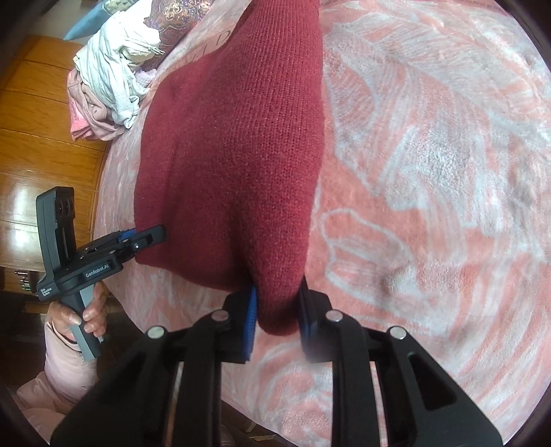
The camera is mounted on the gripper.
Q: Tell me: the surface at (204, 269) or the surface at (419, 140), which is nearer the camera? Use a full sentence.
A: Weighing the surface at (204, 269) against the surface at (419, 140) for camera distance, the nearer is the surface at (419, 140).
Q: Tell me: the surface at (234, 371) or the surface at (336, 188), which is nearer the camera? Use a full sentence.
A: Weighing the surface at (234, 371) against the surface at (336, 188) for camera distance, the nearer is the surface at (336, 188).
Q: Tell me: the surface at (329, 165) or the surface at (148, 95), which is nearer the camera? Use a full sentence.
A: Weighing the surface at (329, 165) against the surface at (148, 95) for camera distance, the nearer is the surface at (329, 165).
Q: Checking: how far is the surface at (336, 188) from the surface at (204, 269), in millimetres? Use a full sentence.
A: The 3D distance between the surface at (336, 188) and the surface at (204, 269) comes to 104 mm.
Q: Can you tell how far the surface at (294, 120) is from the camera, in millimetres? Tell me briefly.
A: The surface at (294, 120) is at a depth of 95 mm.
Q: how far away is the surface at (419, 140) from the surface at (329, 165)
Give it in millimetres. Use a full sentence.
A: Between the surface at (329, 165) and the surface at (419, 140), the distance is 65 mm.
